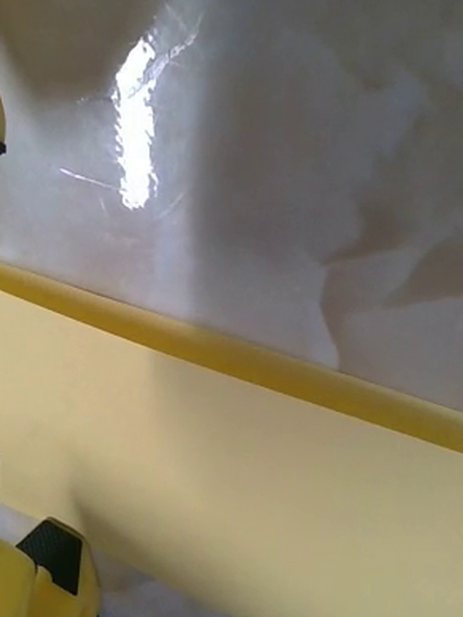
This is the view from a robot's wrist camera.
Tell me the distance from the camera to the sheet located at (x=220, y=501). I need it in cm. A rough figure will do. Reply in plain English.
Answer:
I'd say 14 centimetres.
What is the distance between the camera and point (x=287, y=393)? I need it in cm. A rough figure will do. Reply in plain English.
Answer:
Somewhere near 11 centimetres.
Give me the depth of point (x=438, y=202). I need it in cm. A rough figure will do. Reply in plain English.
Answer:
The camera is 8 centimetres from point (x=438, y=202).
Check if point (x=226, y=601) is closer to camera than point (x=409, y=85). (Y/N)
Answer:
N
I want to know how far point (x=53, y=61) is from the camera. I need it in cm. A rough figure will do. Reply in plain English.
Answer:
Approximately 9 centimetres.
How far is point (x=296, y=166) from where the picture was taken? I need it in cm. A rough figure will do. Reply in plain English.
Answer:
Its depth is about 9 centimetres.
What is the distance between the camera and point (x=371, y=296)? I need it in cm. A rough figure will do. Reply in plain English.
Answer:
10 centimetres from the camera.
